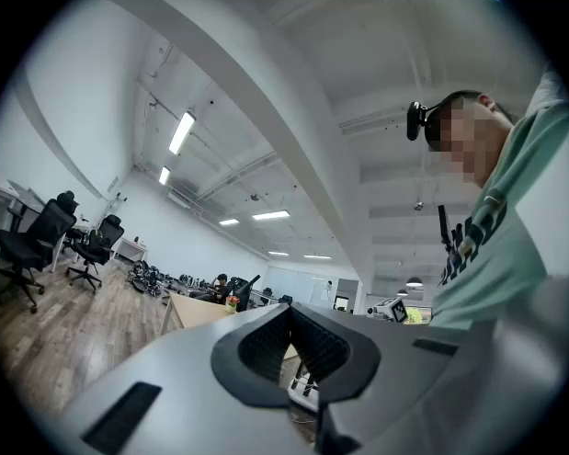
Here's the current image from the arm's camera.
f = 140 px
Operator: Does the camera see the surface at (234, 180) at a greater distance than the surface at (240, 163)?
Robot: Yep
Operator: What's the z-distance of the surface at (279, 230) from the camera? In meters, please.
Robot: 6.43 m
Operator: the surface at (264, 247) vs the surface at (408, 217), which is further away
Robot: The surface at (264, 247)
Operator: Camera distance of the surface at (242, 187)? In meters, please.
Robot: 4.13 m
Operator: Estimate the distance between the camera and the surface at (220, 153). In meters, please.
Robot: 2.91 m
